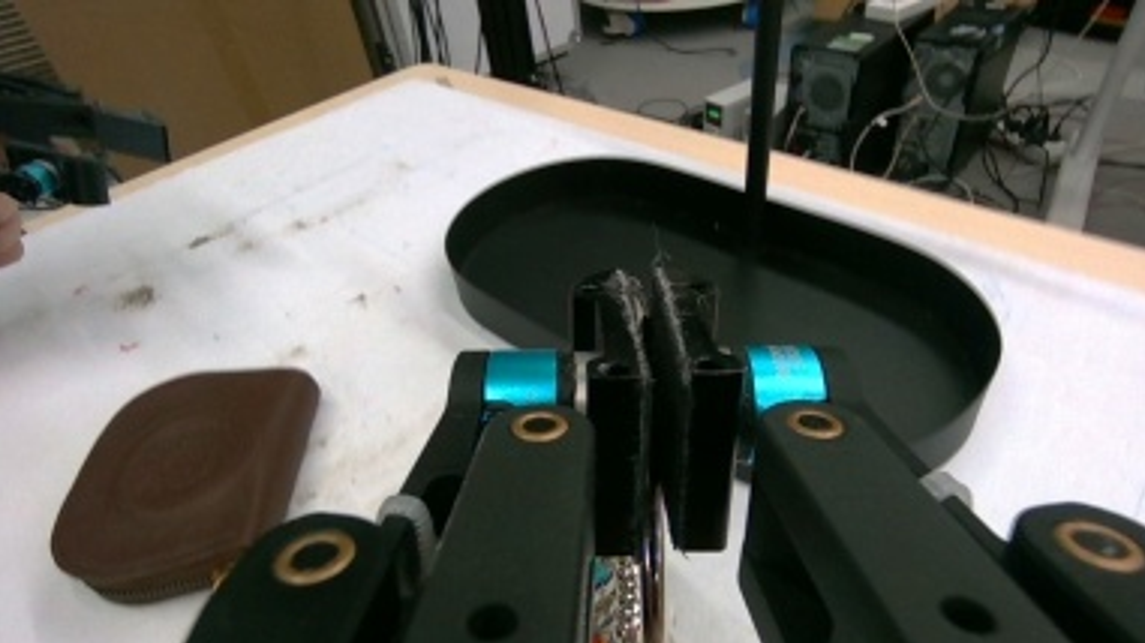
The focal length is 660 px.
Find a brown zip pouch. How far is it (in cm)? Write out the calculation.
Location: (190, 470)
Edges: (119, 601), (252, 369)
Apparent size = sqrt((252 - 119)^2 + (601 - 369)^2) = 267 px
Real size ≈ 10.9 cm
Depth = focal length * real size / apparent size = 660 * 10.9 / 267 = 26.9 cm
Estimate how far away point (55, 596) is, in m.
0.260
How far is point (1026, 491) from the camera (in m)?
0.248
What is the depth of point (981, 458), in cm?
26.1
